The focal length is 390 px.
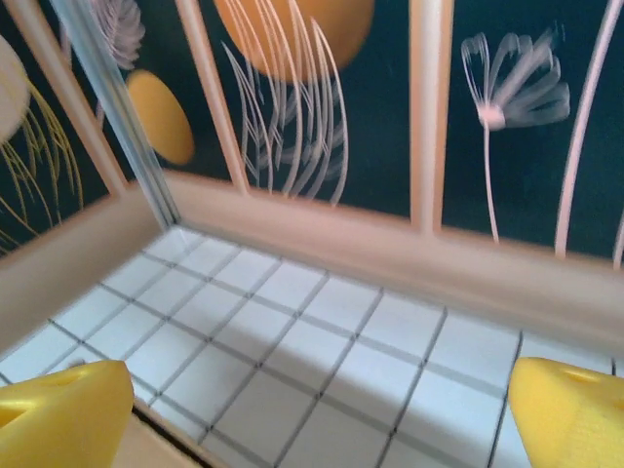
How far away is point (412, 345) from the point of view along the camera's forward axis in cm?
52.3

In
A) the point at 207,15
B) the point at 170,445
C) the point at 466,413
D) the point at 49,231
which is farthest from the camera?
the point at 49,231

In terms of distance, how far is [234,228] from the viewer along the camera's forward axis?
804 mm

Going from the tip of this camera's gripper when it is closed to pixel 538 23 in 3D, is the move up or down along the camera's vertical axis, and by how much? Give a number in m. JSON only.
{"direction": "up", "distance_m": 0.228}

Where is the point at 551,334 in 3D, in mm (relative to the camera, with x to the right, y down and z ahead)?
(315, 127, 502)

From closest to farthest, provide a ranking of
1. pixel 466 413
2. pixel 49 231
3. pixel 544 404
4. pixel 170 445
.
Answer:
pixel 544 404 → pixel 170 445 → pixel 466 413 → pixel 49 231

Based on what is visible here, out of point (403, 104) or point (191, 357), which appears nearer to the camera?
point (403, 104)

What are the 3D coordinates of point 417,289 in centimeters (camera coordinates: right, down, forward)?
(16.5, 8.0, 60.0)

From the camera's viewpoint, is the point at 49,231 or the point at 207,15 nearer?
the point at 207,15

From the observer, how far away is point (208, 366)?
54.9 centimetres

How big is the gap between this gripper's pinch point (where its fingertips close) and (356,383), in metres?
0.431

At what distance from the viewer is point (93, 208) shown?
767 mm

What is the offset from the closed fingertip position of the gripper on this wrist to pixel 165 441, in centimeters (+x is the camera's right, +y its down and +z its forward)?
(-11.9, 12.7, 21.1)

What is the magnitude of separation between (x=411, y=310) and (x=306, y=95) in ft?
1.124

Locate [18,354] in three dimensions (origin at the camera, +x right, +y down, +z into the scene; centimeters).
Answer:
(-48.2, 19.1, 62.5)

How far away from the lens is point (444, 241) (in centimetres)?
54.0

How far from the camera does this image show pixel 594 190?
0.399m

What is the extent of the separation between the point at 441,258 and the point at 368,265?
0.429 ft

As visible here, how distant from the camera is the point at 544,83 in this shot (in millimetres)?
368

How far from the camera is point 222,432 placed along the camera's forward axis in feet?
1.539

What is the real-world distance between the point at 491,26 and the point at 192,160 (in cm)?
56.4

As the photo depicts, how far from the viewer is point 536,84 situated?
1.221 feet

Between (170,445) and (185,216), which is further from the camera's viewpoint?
(185,216)

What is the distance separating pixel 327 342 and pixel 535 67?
0.411 m

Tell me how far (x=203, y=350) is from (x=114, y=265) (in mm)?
347

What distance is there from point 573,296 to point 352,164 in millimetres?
333

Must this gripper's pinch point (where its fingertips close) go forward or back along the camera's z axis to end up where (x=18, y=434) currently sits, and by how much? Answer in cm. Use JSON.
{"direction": "back", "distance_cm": 3.2}
